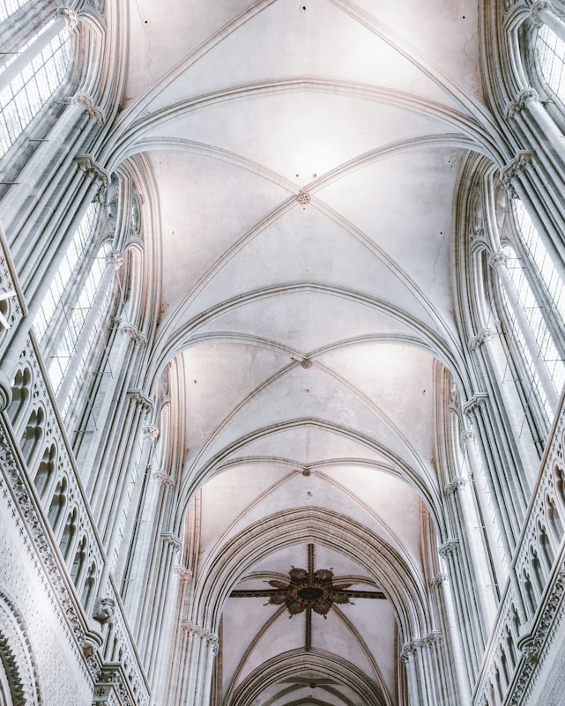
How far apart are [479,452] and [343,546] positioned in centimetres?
1092

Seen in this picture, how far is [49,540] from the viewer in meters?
10.7

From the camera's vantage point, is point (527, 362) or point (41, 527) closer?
point (41, 527)

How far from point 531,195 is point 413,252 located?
636 cm

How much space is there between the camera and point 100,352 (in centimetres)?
1577

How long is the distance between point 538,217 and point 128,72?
8547 mm

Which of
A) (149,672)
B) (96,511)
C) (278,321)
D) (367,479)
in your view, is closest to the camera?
(96,511)

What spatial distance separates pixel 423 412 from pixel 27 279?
13.7 m

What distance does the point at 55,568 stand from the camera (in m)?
11.0

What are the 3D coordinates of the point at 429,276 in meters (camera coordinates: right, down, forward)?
(3.47, -1.80, 19.57)

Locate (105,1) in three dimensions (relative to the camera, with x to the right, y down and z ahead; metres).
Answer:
(-3.29, -6.54, 15.72)

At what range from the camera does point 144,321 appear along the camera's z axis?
61.5 feet

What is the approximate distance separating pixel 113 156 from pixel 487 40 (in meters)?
7.45

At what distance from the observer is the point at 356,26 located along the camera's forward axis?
16535 mm

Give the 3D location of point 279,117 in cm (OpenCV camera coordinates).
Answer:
(-5, -508, 1811)

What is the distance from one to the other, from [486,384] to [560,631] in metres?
6.57

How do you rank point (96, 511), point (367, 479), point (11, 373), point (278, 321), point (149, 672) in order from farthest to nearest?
point (367, 479), point (278, 321), point (149, 672), point (96, 511), point (11, 373)

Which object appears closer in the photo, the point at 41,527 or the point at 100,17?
the point at 41,527

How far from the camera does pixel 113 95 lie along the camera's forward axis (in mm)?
15871

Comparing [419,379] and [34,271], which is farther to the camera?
[419,379]

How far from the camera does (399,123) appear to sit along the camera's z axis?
697 inches

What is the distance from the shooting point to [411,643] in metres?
23.5

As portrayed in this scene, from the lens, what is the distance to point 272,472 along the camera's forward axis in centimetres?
2561
